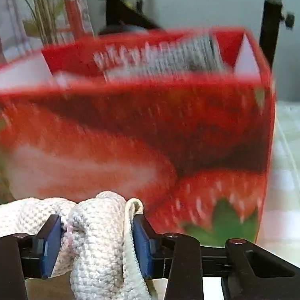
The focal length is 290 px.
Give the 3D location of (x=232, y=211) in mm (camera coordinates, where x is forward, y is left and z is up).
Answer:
(193, -57, -41)

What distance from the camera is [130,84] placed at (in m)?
0.168

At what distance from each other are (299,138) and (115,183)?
0.258 metres

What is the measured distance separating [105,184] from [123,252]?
94 millimetres

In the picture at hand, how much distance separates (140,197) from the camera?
208 mm

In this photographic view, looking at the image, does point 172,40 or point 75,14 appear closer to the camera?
point 172,40

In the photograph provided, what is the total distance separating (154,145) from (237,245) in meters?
0.103

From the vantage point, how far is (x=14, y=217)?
155 millimetres

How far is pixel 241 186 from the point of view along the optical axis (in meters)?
0.181

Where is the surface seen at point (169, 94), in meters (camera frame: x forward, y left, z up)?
(0.164, -0.011, 0.031)

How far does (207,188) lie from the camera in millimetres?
189

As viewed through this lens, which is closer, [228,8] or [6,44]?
[6,44]

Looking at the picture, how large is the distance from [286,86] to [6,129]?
1225 mm

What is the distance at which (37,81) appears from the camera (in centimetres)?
40.1

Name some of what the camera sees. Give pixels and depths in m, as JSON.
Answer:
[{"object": "box", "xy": [110, 145], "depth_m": 0.192}, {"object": "cloth", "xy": [99, 248], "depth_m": 0.119}]

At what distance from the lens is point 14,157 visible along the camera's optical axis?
22.7 cm

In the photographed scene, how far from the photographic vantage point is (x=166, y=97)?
165 mm

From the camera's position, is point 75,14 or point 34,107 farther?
point 75,14
